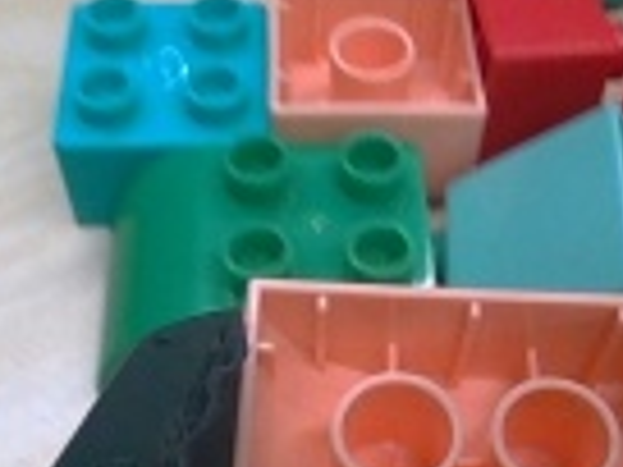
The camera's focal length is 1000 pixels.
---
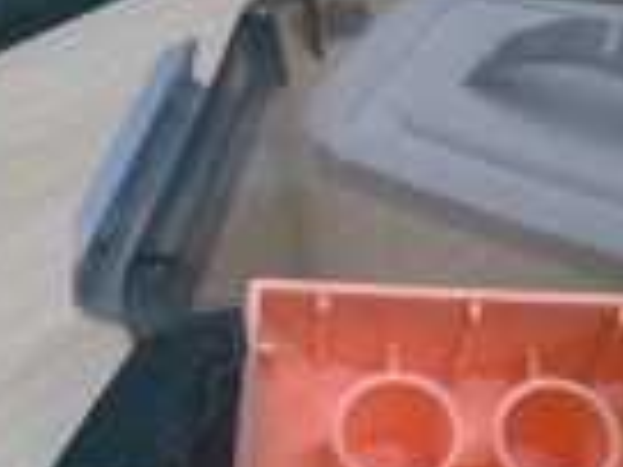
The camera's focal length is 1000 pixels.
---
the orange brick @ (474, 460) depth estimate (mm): 97
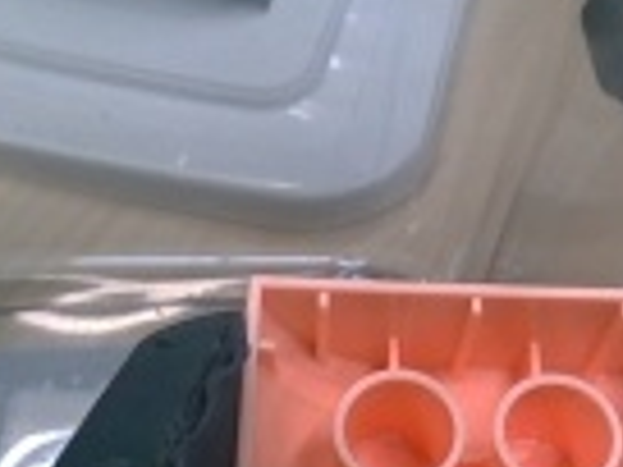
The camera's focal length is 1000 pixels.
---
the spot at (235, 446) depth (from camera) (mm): 95
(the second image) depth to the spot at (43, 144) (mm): 460
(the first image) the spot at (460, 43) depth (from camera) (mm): 158
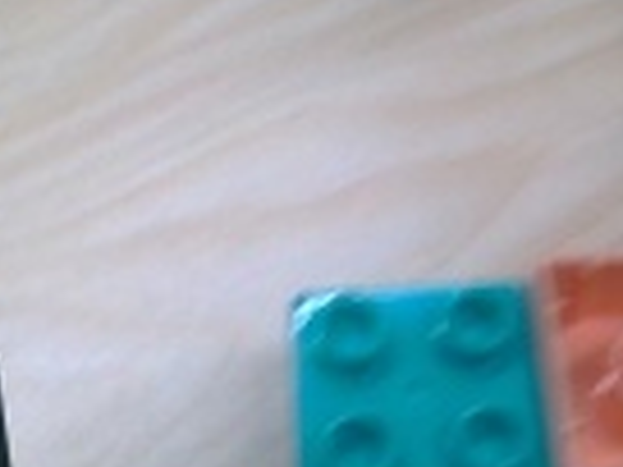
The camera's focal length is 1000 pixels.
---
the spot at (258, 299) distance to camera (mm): 158
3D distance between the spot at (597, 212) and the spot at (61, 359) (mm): 88
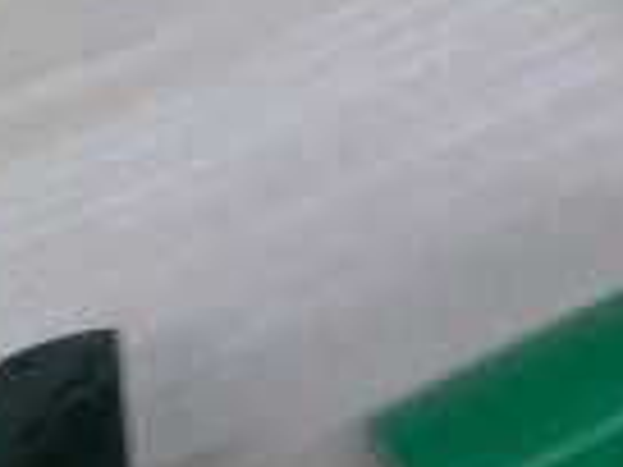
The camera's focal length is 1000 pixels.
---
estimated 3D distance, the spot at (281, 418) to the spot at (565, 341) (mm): 35
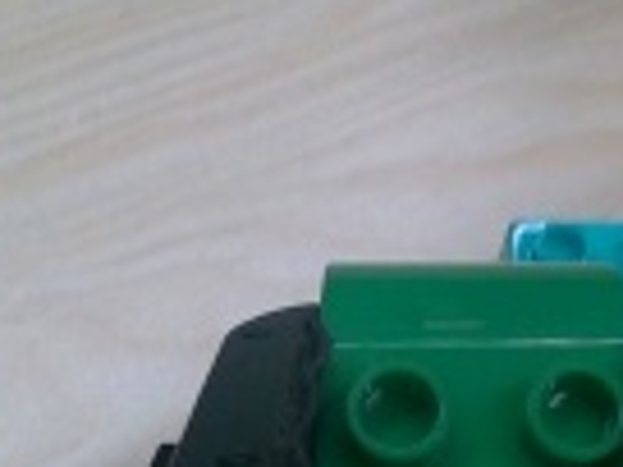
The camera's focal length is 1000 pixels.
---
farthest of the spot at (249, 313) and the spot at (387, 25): spot at (387, 25)
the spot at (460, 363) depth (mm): 95
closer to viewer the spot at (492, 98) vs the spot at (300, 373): spot at (300, 373)
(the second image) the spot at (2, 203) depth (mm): 432
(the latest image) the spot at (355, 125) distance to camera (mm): 203
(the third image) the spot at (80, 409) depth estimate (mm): 249
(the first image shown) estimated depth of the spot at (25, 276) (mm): 160
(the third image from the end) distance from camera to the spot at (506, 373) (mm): 127
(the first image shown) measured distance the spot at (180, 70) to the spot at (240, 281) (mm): 44
